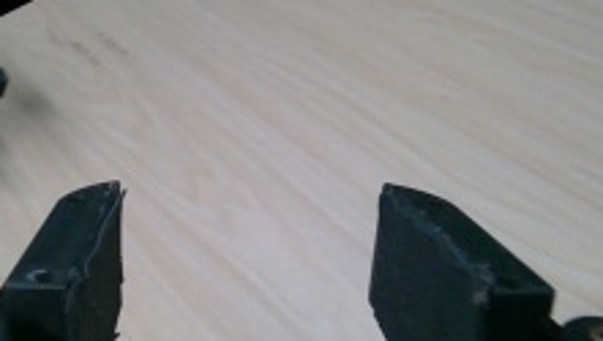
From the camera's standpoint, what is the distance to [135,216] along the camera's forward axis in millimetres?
381

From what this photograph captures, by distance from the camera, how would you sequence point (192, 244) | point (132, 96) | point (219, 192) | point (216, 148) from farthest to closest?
point (132, 96) → point (216, 148) → point (219, 192) → point (192, 244)

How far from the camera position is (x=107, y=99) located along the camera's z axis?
466 mm

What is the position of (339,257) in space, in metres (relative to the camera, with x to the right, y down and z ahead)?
(0.021, 0.051, 0.352)

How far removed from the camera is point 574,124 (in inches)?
16.43

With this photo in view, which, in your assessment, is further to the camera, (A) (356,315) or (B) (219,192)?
(B) (219,192)

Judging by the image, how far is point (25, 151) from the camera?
43.0cm

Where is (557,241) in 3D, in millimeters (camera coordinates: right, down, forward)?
(138, 39, 356)

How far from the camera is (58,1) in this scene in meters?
0.583

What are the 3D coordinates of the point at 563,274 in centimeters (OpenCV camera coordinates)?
(13.5, 5.5, 34.1)

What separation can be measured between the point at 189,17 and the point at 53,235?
0.491 meters

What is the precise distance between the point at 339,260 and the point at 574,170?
0.504 feet

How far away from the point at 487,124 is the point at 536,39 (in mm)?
101

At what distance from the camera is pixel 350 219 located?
0.372m

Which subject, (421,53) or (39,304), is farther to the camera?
(421,53)

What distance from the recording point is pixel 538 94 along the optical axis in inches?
17.25

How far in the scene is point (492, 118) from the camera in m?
0.424

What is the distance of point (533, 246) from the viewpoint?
13.91 inches

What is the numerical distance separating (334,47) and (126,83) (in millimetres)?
171

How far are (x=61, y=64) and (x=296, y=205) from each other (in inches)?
10.65

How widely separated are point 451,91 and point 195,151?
18.6 cm

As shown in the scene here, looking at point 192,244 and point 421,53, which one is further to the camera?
point 421,53

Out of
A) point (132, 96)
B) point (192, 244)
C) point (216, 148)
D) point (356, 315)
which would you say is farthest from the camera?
point (132, 96)
